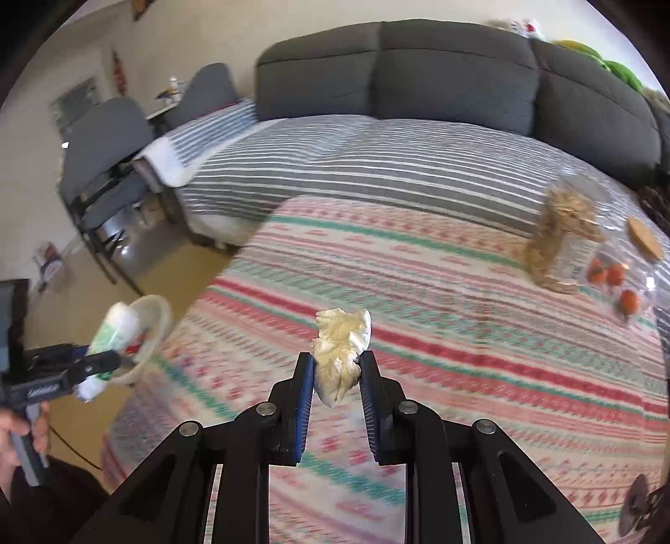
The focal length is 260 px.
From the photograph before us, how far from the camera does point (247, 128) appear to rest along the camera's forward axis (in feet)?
2.818

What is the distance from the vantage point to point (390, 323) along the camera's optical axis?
10.89 inches

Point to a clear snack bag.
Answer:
(563,238)

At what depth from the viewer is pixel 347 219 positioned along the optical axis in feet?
1.322

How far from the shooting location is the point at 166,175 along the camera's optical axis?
0.669m

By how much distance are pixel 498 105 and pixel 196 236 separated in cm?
122.9

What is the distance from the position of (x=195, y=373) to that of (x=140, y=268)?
114.8 cm

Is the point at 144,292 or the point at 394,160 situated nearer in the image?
the point at 394,160

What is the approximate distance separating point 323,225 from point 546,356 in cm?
36.8

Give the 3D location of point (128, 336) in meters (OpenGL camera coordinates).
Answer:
(-0.424, -0.087, -0.394)

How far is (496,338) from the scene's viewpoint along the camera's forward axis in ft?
0.776

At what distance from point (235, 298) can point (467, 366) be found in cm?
29.6

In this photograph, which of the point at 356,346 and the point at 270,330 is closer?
the point at 356,346

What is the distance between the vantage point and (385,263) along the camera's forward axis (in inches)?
13.13

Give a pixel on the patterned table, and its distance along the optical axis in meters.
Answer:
(440, 335), 0.255 meters

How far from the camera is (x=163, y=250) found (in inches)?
42.78

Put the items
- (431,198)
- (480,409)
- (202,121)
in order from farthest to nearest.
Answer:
(202,121) → (431,198) → (480,409)

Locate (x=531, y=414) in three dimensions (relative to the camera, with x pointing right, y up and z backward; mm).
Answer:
(187, -116, -175)

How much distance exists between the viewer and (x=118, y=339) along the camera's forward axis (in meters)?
0.370
